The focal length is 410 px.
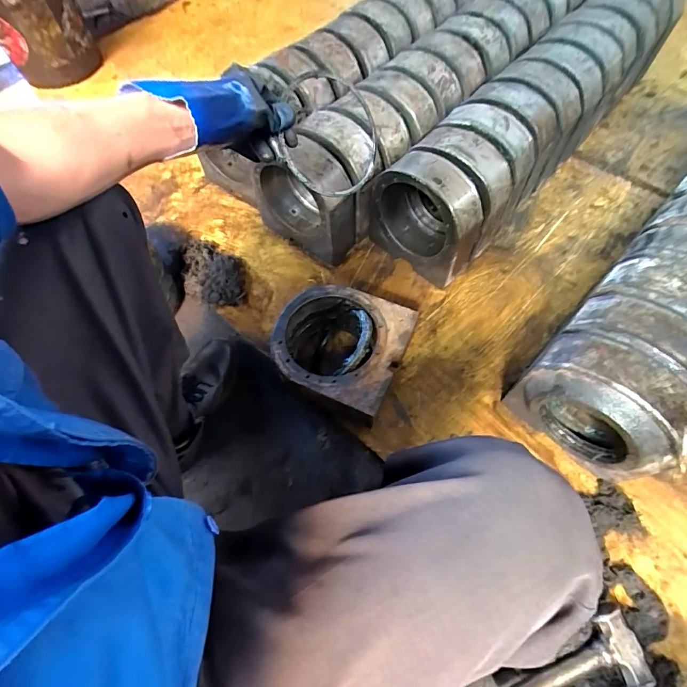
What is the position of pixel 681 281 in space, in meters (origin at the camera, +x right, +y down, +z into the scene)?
(0.525, -0.096, 0.629)

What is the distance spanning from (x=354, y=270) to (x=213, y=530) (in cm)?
70.1

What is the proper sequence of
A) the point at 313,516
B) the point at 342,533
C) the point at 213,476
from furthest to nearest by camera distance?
the point at 213,476
the point at 313,516
the point at 342,533

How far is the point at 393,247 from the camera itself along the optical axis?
0.95 m

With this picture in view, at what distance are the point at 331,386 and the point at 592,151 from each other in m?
1.03

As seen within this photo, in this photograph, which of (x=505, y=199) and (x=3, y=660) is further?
(x=505, y=199)

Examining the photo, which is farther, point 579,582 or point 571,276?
point 571,276

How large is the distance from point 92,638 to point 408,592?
189 millimetres

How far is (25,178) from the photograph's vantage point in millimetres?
347

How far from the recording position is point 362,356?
73.0 centimetres

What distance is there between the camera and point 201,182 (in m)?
1.10

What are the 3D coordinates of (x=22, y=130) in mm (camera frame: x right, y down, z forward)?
(-273, -181, 345)

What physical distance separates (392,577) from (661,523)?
68.1 centimetres

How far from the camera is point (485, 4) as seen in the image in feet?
3.33

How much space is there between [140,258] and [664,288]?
0.75 metres

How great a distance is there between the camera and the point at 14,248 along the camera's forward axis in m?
0.39

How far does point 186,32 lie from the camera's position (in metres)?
1.45

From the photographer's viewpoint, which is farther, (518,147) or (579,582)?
(518,147)

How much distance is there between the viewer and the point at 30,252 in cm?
39.2

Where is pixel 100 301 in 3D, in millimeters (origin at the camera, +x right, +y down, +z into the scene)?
(-247, -43, 412)

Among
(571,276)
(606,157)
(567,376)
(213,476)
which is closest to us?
(567,376)

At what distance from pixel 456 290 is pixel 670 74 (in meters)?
1.11

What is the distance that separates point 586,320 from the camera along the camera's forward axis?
0.65 meters
